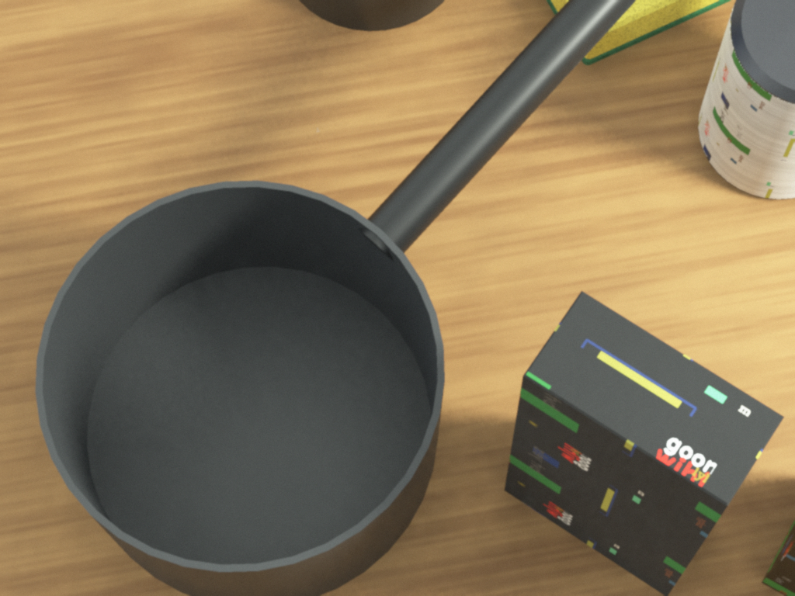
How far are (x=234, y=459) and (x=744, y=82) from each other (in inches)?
11.20

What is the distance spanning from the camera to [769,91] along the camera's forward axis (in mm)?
791

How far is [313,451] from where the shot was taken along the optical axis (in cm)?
84.6

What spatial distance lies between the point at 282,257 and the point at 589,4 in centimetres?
18.8

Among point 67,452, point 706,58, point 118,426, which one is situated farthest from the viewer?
point 706,58

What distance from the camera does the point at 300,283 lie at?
0.873 meters

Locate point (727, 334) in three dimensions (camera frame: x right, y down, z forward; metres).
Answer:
(0.155, 0.017, 0.866)

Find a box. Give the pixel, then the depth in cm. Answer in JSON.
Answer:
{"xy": [631, 442], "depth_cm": 66.5}

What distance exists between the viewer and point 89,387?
84.9 centimetres

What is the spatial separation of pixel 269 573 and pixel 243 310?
164mm

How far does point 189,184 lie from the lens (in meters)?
0.896

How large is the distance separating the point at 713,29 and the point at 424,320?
0.242 metres

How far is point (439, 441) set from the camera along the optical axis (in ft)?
2.791

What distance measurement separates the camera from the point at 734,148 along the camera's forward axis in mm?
856

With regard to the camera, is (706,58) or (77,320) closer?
(77,320)

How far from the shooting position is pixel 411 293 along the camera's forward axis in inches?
31.30

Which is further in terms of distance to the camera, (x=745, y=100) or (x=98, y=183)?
(x=98, y=183)

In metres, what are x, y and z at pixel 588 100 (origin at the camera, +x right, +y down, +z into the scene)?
(0.094, -0.097, 0.908)
